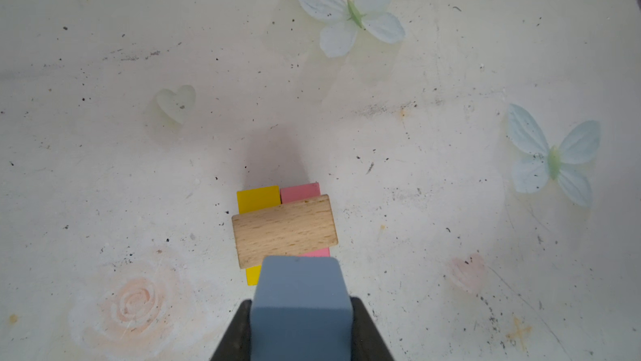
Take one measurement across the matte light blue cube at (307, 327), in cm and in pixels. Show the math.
Actual size ≈ 2.9 cm
Edge pixels: (250, 327), (351, 328)
Size in the image = sqrt((351 - 250)^2 + (328 - 327)^2) = 101 px
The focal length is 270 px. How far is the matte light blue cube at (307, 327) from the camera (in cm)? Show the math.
Depth = focal length * actual size / size in the image = 270 * 2.9 / 101 = 7.8 cm
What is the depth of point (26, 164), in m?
0.22
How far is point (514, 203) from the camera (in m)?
0.26
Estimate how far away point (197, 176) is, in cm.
23.4
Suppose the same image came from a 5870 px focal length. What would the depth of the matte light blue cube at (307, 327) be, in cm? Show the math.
Depth = focal length * actual size / size in the image = 5870 * 2.9 / 101 = 168.5 cm
